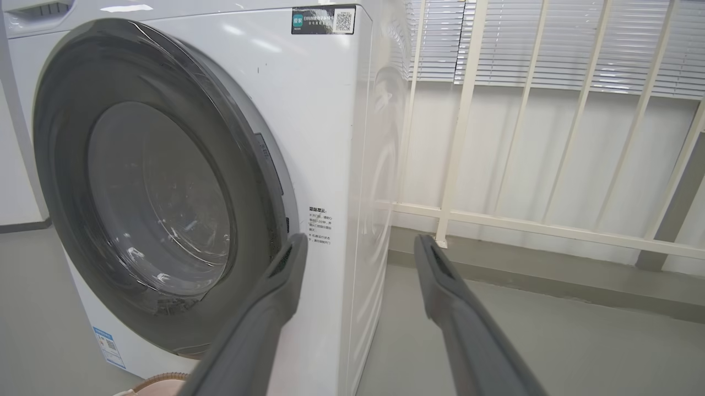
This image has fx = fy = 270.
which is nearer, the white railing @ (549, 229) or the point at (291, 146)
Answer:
The point at (291, 146).
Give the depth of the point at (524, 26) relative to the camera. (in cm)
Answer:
100.0 cm.
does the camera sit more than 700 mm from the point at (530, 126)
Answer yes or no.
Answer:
Yes.
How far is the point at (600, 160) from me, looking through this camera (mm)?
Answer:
1036 mm.
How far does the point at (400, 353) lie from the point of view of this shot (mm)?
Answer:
766 mm.
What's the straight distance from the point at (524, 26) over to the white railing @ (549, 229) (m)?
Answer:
0.808 m.
